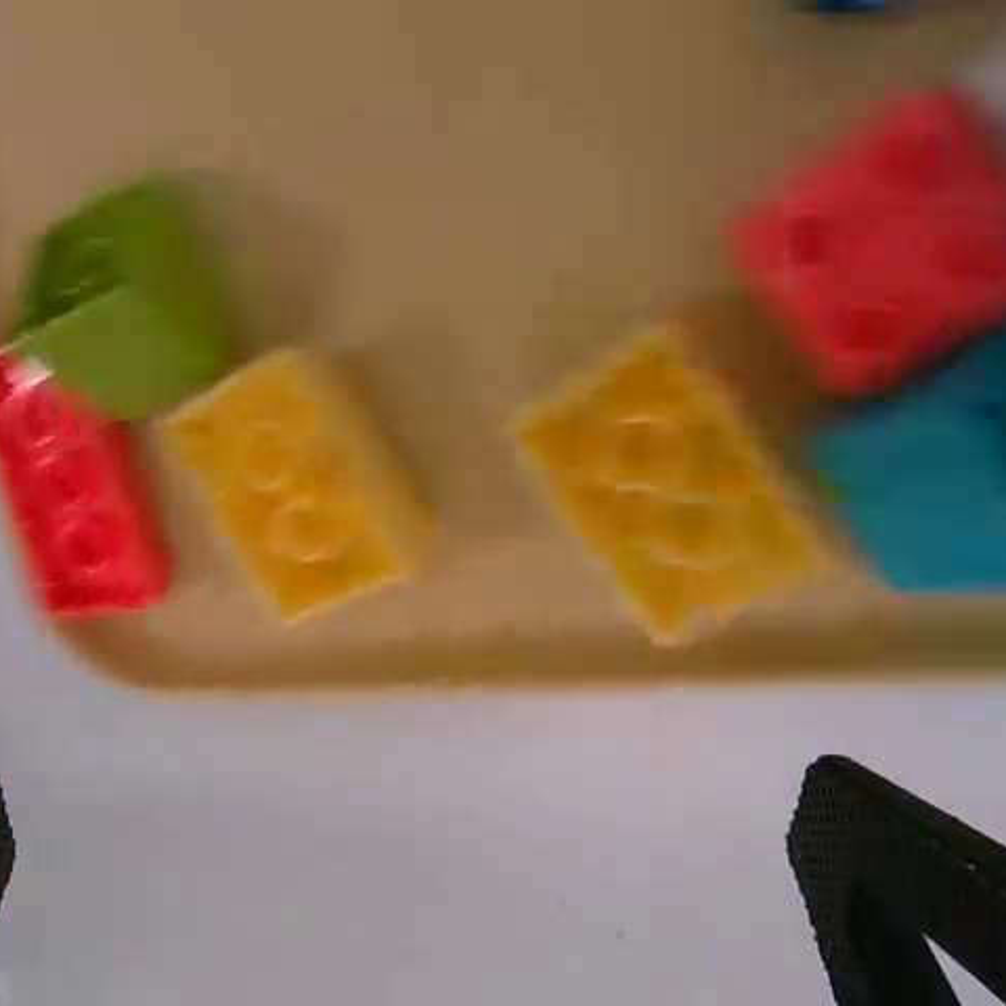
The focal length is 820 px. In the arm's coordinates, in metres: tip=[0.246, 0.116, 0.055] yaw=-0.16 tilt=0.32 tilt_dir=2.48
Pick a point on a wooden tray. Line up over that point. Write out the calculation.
Wooden tray: pixel (447, 124)
Spot straight below the gripper: (514, 555)
Gap right in the picture ≈ -0.016 m
Gap up in the picture ≈ 0.085 m
Picture right, in the arm's axes = (cos(yaw), sin(yaw)) = (cos(-0.16), sin(-0.16)) = (0.987, -0.159)
Picture up, in the arm's axes = (-sin(yaw), cos(yaw)) = (0.159, 0.987)
Move = gap right × picture right + gap up × picture up = -0.016 × (0.987, -0.159) + 0.085 × (0.159, 0.987) = (-0.002, 0.086) m
New position = tip + move = (0.246, 0.116) + (-0.002, 0.086) = (0.244, 0.202) m
Length of the move = √((-0.002)² + 0.086²) = 0.086 m
Lined up to begin with (within 0.02 m)? 0.086 ≥ 0.02, so no
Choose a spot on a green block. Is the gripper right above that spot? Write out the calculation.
Green block: pixel (139, 313)
Spot straight below the gripper: (514, 555)
Gap right in the picture ≈ -0.067 m
Gap up in the picture ≈ 0.051 m
Picture right, in the arm's axes = (cos(yaw), sin(yaw)) = (cos(-0.16), sin(-0.16)) = (0.987, -0.159)
Picture up, in the arm's axes = (-sin(yaw), cos(yaw)) = (0.159, 0.987)
Move = gap right × picture right + gap up × picture up = -0.067 × (0.987, -0.159) + 0.051 × (0.159, 0.987) = (-0.058, 0.061) m
New position = tip + move = (0.246, 0.116) + (-0.058, 0.061) = (0.188, 0.177) m
Length of the move = √((-0.058)² + 0.061²) = 0.084 m
Lined up (within 0.02 m)? 0.084 ≥ 0.02, so no
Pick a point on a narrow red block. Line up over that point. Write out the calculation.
Narrow red block: pixel (74, 497)
Spot straight below the gripper: (514, 555)
Gap right in the picture ≈ -0.105 m
Gap up in the picture ≈ 0.006 m
Picture right, in the arm's axes = (cos(yaw), sin(yaw)) = (cos(-0.16), sin(-0.16)) = (0.987, -0.159)
Picture up, in the arm's axes = (-sin(yaw), cos(yaw)) = (0.159, 0.987)
Move = gap right × picture right + gap up × picture up = -0.105 × (0.987, -0.159) + 0.006 × (0.159, 0.987) = (-0.103, 0.023) m
New position = tip + move = (0.246, 0.116) + (-0.103, 0.023) = (0.143, 0.139) m
Length of the move = √((-0.103)² + 0.023²) = 0.106 m
Lined up to begin with (within 0.02 m)? 0.106 ≥ 0.02, so no
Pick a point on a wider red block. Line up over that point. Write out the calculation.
Wider red block: pixel (891, 244)
Spot straight below the gripper: (514, 555)
Gap right in the picture ≈ 0.056 m
Gap up in the picture ≈ 0.063 m
Picture right, in the arm's axes = (cos(yaw), sin(yaw)) = (cos(-0.16), sin(-0.16)) = (0.987, -0.159)
Picture up, in the arm's axes = (-sin(yaw), cos(yaw)) = (0.159, 0.987)
Move = gap right × picture right + gap up × picture up = 0.056 × (0.987, -0.159) + 0.063 × (0.159, 0.987) = (0.065, 0.053) m
New position = tip + move = (0.246, 0.116) + (0.065, 0.053) = (0.311, 0.169) m
Length of the move = √(0.065² + 0.053²) = 0.084 m
Lined up to begin with (within 0.02 m)? 0.084 ≥ 0.02, so no
